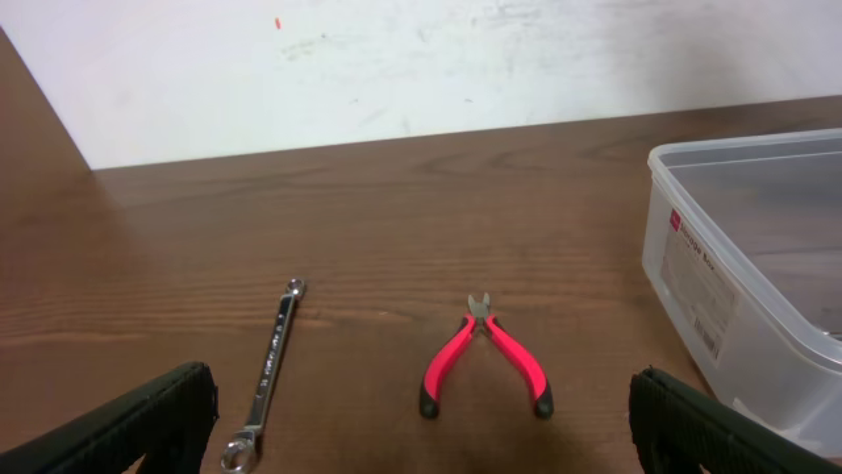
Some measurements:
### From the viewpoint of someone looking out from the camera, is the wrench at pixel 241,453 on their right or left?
Left

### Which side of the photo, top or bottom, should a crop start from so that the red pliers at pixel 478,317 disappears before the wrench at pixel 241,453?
Top

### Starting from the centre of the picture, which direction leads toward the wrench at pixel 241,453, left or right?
Left

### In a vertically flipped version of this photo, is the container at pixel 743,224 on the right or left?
Right

